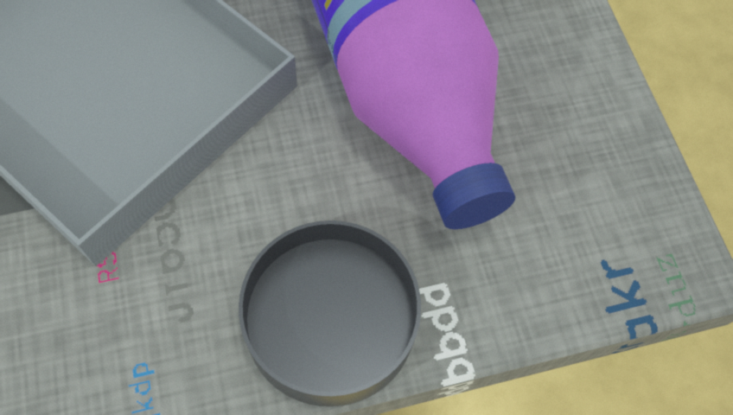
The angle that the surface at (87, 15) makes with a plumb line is 90°.
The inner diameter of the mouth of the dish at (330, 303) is 0.067 m.
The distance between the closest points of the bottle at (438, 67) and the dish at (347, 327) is 0.020 m.
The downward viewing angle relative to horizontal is 65°.
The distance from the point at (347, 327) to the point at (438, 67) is 0.109 m.
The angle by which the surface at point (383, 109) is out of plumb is 21°.
